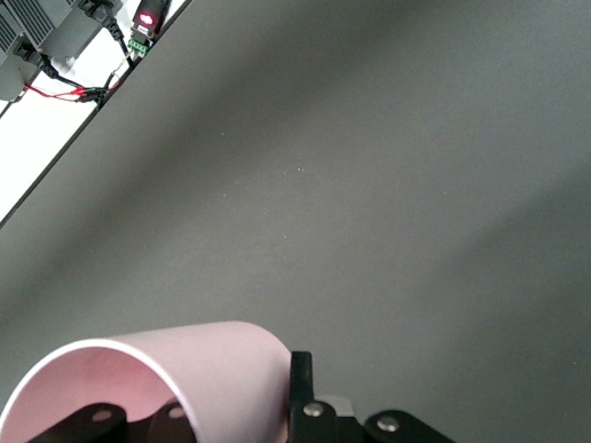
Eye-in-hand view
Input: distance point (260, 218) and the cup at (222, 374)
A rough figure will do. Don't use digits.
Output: Forty-one centimetres
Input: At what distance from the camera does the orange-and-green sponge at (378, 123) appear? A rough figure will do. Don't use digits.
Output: Not in frame
